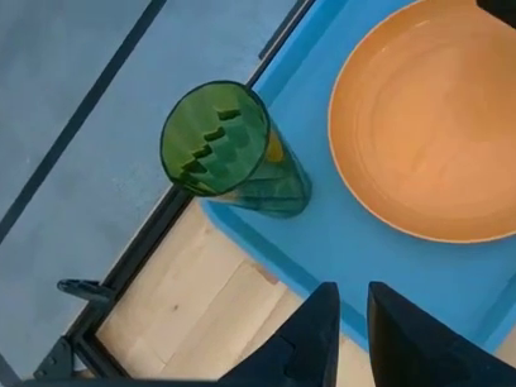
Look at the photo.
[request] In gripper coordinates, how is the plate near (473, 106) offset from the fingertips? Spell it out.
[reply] Right by fifteen centimetres, up by three centimetres and forward by thirty-two centimetres
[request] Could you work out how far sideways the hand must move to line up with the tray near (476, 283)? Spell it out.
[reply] Right by fourteen centimetres
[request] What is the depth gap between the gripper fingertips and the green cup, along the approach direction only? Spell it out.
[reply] Twenty-six centimetres
